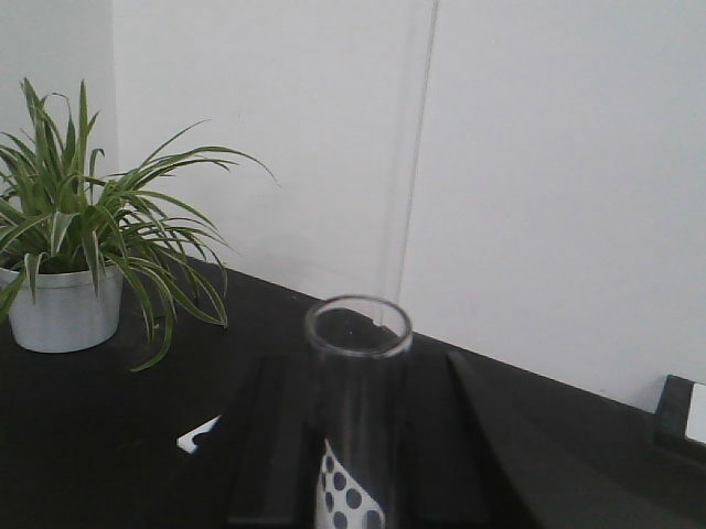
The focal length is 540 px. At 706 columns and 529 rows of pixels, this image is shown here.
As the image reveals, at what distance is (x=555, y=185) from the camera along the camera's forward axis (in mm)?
791

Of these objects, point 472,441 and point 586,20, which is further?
point 586,20

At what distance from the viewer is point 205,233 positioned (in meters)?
1.151

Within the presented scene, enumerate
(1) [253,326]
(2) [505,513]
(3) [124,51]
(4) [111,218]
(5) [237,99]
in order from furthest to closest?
1. (3) [124,51]
2. (5) [237,99]
3. (1) [253,326]
4. (4) [111,218]
5. (2) [505,513]

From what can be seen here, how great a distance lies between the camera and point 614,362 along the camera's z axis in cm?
80.5

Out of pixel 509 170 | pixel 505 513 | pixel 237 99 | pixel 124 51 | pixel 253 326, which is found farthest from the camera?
pixel 124 51

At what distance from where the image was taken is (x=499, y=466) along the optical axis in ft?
0.240

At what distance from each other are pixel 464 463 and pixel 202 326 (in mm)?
870

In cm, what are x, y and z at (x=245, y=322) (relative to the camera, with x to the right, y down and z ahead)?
(-18.3, 13.0, 93.2)

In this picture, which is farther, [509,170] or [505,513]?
[509,170]

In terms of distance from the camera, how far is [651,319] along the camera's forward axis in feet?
2.512

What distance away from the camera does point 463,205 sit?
2.847 ft

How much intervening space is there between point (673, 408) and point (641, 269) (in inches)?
7.35

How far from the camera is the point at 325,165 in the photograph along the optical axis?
38.66 inches

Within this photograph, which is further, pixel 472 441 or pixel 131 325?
pixel 131 325

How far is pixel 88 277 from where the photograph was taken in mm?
753

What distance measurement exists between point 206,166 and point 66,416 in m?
0.604

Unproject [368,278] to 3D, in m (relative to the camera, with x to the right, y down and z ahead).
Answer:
(0.030, 0.058, 0.989)

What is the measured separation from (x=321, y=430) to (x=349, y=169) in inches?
34.73

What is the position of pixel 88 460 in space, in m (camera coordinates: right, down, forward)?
(-0.281, 0.229, 0.587)

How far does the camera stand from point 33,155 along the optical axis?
0.774 m

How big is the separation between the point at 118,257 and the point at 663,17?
2.529ft

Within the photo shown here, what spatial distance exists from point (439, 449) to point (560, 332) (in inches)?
32.14
